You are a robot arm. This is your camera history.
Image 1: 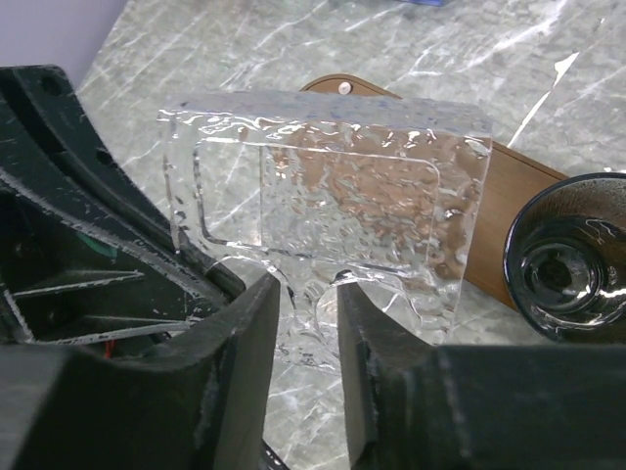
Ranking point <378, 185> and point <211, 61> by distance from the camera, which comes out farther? point <211, 61>
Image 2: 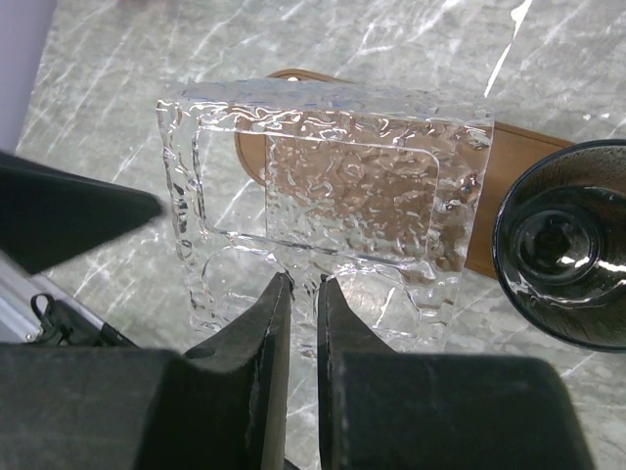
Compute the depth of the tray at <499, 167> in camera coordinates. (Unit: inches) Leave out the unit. 10.3
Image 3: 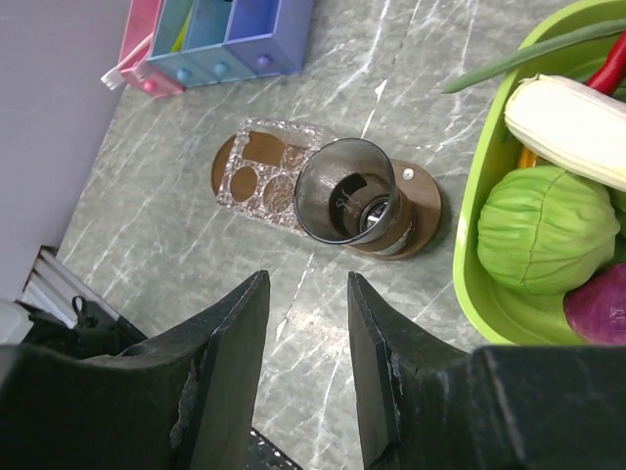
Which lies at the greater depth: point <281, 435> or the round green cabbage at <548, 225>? point <281, 435>
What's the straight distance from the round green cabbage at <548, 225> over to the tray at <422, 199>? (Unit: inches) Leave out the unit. 5.2
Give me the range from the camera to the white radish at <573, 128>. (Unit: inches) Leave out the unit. 10.1
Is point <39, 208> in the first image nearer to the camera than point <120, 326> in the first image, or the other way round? point <39, 208> in the first image
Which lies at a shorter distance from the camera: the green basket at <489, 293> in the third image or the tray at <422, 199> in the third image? green basket
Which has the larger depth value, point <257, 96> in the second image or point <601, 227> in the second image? point <601, 227> in the second image
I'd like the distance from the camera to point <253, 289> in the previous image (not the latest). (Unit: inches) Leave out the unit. 5.8
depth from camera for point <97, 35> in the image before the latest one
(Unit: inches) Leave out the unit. 17.2
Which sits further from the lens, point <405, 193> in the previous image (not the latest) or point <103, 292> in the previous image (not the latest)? point <103, 292> in the previous image (not the latest)
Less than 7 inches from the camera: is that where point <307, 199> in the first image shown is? yes
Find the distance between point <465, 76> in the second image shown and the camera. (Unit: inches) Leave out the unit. 11.5
